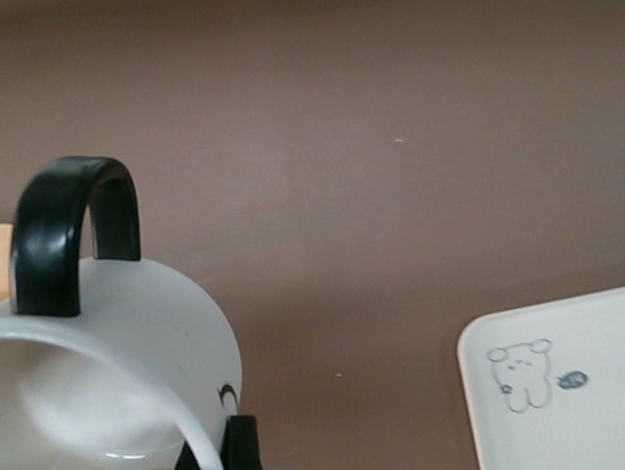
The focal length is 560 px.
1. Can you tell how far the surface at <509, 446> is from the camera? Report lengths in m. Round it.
0.54 m.
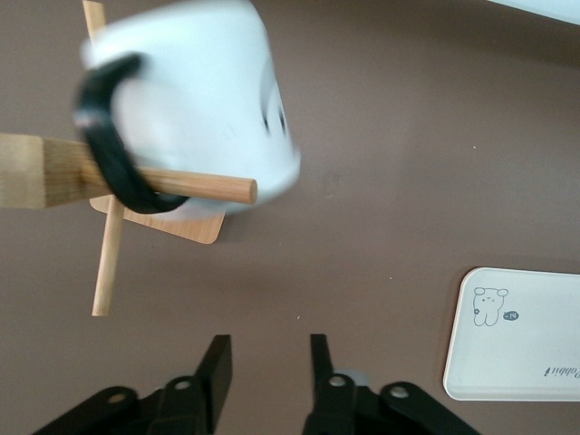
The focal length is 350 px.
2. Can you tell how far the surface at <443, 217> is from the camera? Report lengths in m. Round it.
0.51 m.
